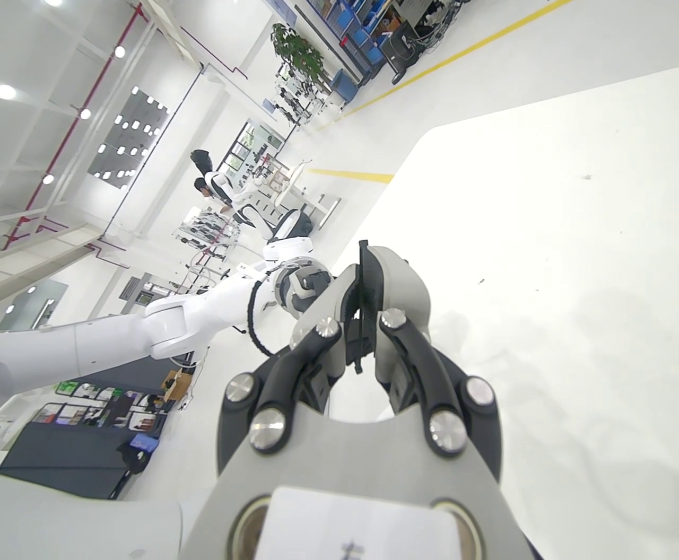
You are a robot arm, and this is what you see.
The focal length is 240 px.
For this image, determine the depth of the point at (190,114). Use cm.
approx. 534.7 cm

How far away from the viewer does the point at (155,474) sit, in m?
approx. 3.009 m

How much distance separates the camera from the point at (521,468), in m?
approx. 0.254 m

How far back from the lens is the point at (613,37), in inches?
approx. 47.3 in

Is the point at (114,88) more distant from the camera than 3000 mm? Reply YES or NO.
YES

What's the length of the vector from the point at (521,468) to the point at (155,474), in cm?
approx. 464.1 cm

